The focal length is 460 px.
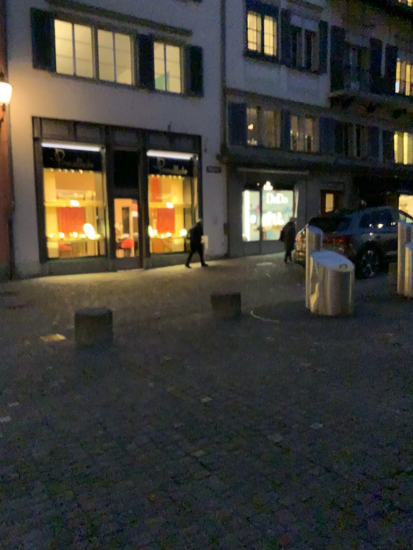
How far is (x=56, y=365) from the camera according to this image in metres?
4.79

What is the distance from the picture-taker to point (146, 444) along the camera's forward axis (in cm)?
292

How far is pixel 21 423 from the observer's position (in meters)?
3.34

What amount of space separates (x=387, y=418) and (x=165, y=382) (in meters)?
1.90

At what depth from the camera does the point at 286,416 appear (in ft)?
10.7

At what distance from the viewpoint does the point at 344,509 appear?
7.15ft

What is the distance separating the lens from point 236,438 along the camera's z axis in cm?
296

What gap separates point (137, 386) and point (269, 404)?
1.22 metres

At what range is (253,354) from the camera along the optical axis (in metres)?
4.86

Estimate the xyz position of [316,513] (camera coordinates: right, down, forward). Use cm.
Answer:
(52, 115, 216)

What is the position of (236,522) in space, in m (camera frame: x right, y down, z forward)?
(0.14, 1.16, 2.11)

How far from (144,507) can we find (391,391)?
2.21 meters

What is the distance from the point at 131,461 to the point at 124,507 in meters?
0.45

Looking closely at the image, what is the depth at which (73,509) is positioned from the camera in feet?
7.43

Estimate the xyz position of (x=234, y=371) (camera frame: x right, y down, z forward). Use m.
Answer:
(0.27, 0.97, 4.35)

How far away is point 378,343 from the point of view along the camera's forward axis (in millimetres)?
4957
